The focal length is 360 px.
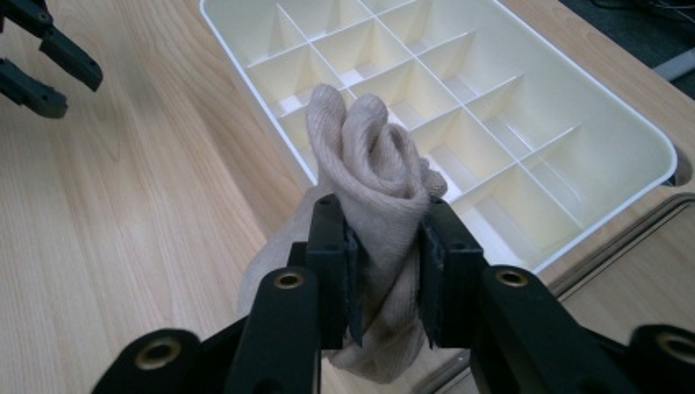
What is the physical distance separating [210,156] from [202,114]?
0.047 m

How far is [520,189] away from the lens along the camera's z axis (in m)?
0.248

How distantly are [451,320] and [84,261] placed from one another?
0.273 metres

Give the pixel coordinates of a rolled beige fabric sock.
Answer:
(369, 156)

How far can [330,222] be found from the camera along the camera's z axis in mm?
84

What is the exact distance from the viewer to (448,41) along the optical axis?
294 millimetres

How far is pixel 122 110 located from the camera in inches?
12.36

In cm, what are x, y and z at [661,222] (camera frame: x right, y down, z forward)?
(24.0, 2.0, 27.0)

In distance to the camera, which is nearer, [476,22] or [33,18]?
[33,18]

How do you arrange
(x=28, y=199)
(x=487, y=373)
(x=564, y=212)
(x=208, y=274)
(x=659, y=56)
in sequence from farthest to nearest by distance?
1. (x=659, y=56)
2. (x=28, y=199)
3. (x=208, y=274)
4. (x=564, y=212)
5. (x=487, y=373)

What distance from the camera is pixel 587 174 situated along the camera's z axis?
0.265m

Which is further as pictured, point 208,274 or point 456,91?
point 456,91

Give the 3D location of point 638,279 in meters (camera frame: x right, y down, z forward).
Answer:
(0.206, 0.059, 0.250)

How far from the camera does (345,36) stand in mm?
307

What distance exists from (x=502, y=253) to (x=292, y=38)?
0.247m

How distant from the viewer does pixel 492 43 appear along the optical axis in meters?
0.289

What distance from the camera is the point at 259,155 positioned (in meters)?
0.294

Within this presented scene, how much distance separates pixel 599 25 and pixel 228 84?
1.724 metres
